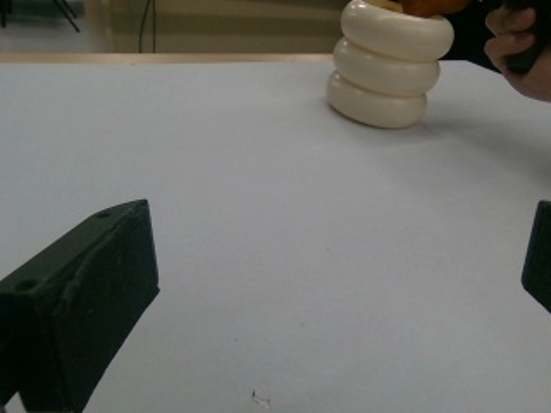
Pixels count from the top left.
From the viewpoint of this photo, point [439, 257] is 0.213 meters away.
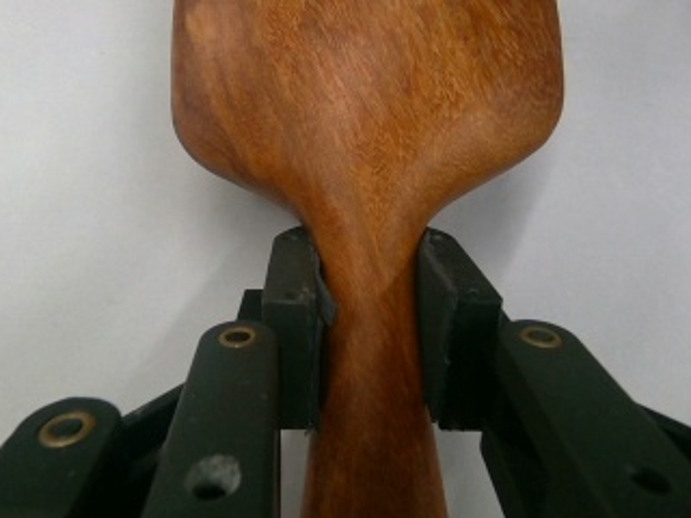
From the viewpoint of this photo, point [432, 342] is 0.078 meters away.
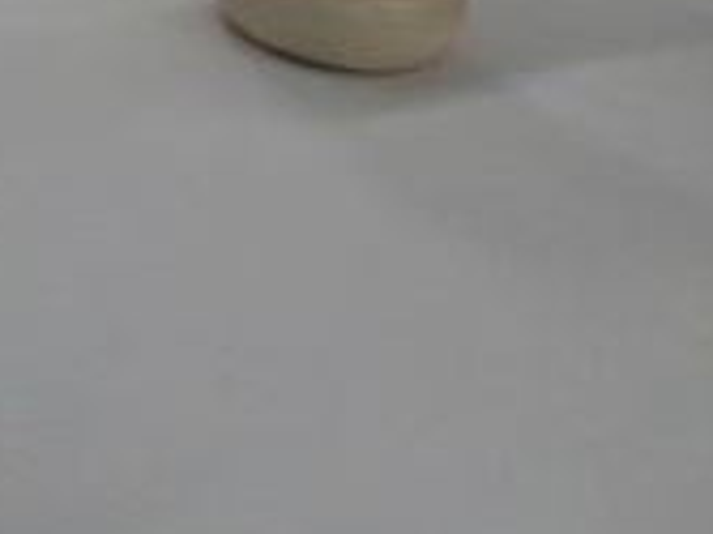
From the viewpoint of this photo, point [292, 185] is 0.284 meters away.
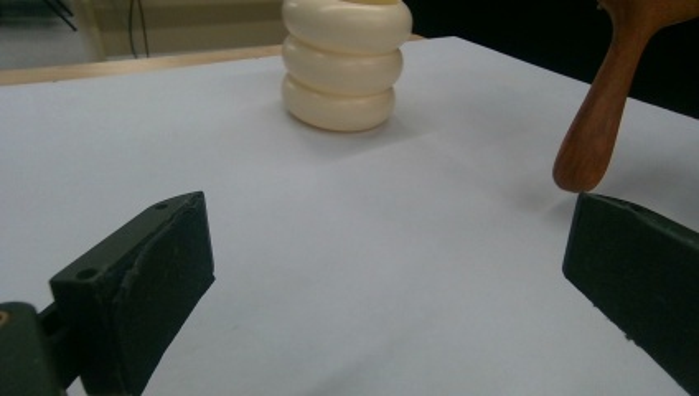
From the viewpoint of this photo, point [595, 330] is 0.178 meters away.
